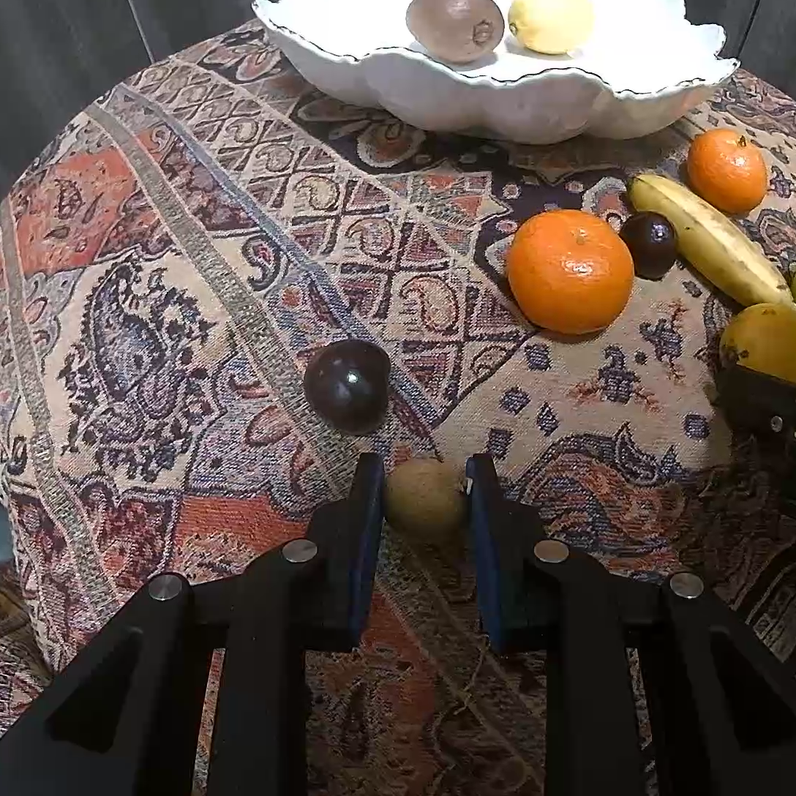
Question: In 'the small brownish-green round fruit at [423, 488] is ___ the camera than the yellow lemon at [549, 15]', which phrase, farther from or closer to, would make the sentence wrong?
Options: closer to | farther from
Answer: farther from

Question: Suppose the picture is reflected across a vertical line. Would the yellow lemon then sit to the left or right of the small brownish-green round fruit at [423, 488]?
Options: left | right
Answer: left

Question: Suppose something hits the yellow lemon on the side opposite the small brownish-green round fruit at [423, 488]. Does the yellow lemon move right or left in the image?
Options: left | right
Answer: left

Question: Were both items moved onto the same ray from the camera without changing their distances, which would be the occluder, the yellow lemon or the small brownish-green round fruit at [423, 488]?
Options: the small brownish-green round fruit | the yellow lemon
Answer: the small brownish-green round fruit

